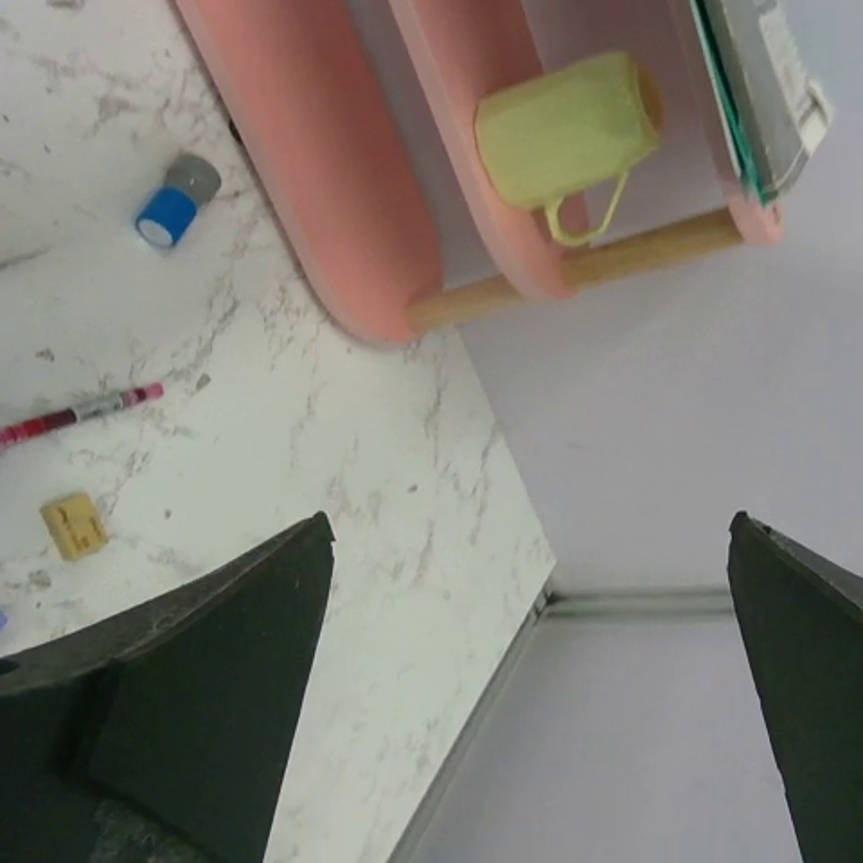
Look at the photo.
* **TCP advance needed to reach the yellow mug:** 36.6 centimeters
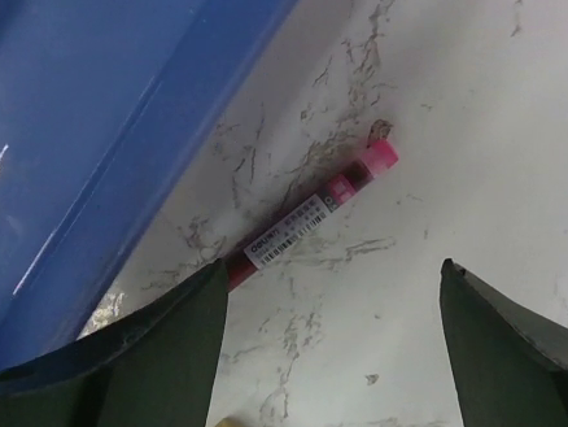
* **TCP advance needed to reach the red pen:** 4.1 centimeters
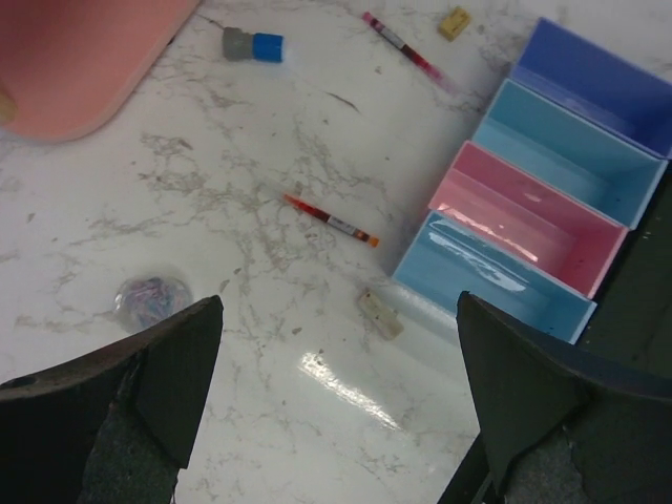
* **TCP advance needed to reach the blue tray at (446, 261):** 19.0 centimeters
